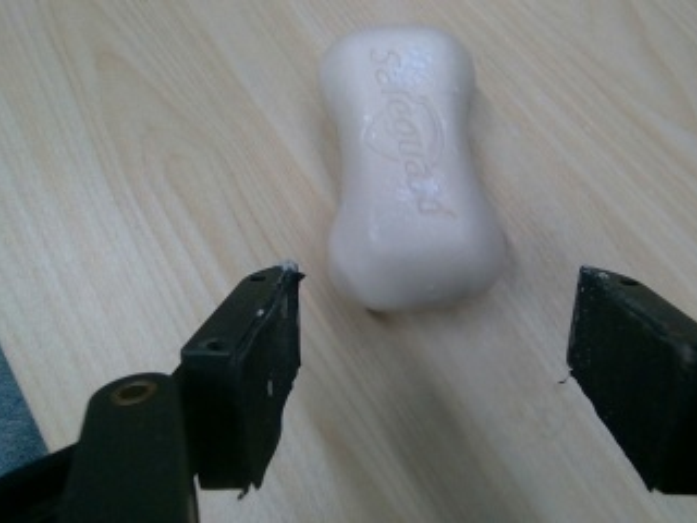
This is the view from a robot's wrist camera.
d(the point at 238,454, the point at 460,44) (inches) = 5.4
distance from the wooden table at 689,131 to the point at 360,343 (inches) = 5.8
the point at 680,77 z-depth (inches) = 6.9
